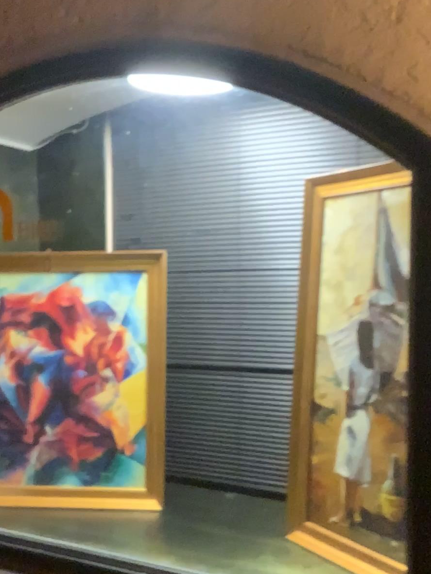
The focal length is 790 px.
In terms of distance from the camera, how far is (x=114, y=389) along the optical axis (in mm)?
2787

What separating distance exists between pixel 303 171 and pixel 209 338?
73 cm

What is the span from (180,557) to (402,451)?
26.1 inches

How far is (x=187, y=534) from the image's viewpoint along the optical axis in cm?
238

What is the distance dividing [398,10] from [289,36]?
251 millimetres

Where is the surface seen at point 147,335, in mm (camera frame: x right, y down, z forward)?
(-256, 180, 2941)

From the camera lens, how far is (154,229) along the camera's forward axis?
313 centimetres

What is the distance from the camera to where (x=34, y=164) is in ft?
11.0

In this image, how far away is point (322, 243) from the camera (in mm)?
2393

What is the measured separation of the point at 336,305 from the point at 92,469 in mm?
1099

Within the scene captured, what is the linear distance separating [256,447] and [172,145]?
1209mm

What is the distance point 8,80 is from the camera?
222 centimetres

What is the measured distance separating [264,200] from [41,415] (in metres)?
1.12

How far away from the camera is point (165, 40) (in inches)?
76.5

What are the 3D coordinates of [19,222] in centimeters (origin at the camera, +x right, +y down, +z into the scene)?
(-81, -27, 326)

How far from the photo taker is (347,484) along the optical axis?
2267mm

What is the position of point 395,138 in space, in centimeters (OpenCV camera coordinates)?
(39, -32, 172)

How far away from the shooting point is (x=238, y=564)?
2.11 metres
